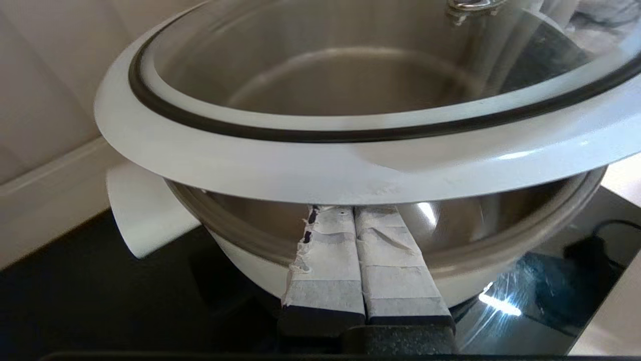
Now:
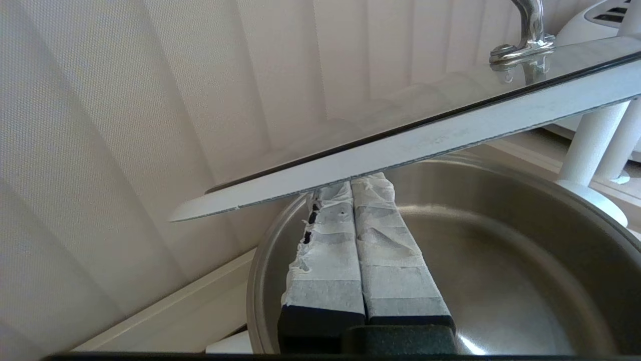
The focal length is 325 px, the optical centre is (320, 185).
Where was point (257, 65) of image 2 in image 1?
out of view
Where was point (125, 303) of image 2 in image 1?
[25, 153]
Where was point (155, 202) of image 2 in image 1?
[27, 18]
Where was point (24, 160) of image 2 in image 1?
out of view
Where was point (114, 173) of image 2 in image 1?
out of view
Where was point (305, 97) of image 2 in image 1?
out of view
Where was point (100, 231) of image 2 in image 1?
out of view
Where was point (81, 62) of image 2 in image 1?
out of view
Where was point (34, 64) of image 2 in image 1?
out of view
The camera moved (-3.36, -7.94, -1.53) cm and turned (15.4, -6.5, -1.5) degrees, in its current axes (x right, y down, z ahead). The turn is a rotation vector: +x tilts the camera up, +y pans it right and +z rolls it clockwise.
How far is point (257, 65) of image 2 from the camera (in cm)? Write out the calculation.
In image 1: out of view, so can't triangulate
Depth by eye ≈ 31.6 cm
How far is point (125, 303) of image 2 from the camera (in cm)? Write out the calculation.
In image 1: (25, 153)
Lens distortion: small
Without the rotation = (25, 153) rotated by (-15.4, 6.5, 1.5) degrees = (84, 233)
Shift in y = 233 - 303 = -70 px
Pixels from centre = 233 - 185 = 48 px
Depth = (focal length · move down - pixels from centre · move ahead) / shift = (325 · (-7.94) - 48 · (-1.53)) / (-70) = (-2580.5 - (-73.44)) / (-70) = -2507.06 / (-70) = 35.8 cm
